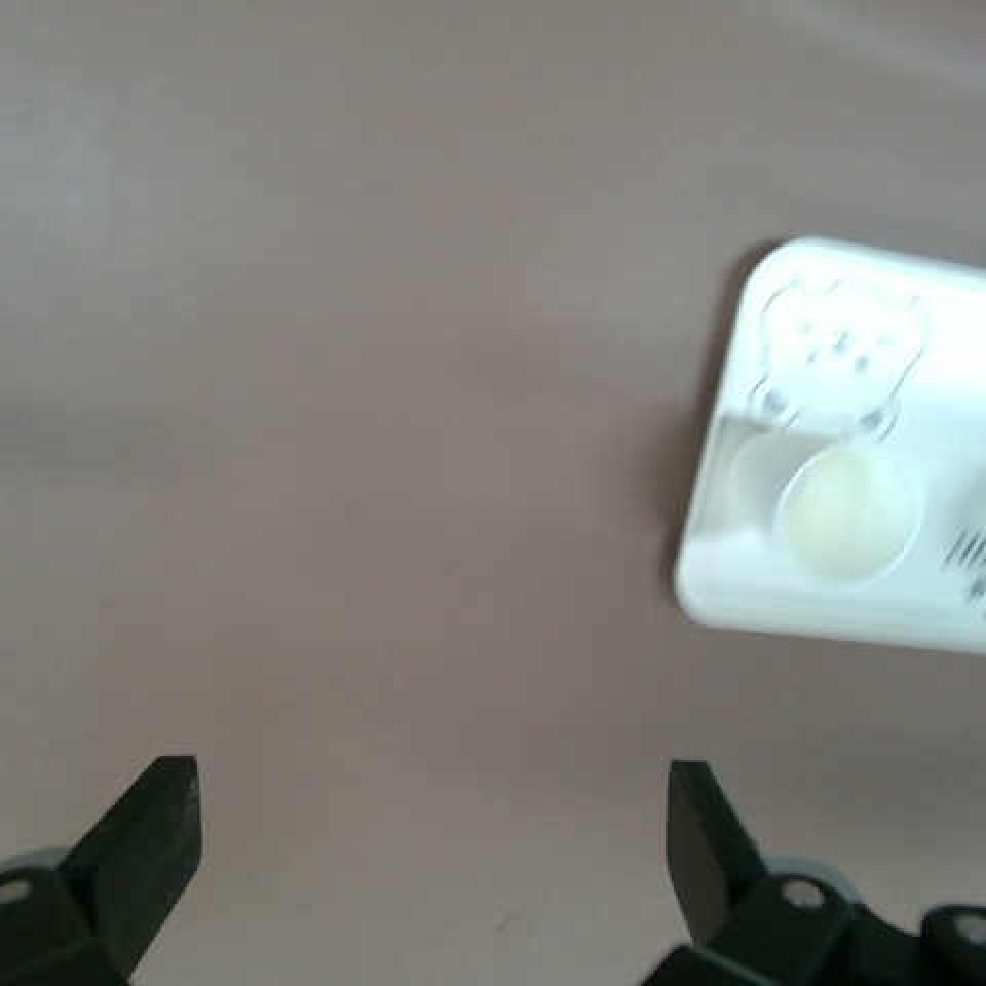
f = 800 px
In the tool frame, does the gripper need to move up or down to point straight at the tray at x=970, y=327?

up

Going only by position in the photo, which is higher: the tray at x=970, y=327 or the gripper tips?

the tray at x=970, y=327

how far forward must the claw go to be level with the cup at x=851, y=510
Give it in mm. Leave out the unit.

246

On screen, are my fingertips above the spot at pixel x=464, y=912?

yes

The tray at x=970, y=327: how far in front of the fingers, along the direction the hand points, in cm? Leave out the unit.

30.3

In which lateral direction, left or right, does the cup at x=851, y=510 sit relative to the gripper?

right

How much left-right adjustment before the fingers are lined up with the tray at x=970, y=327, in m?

right: 0.290

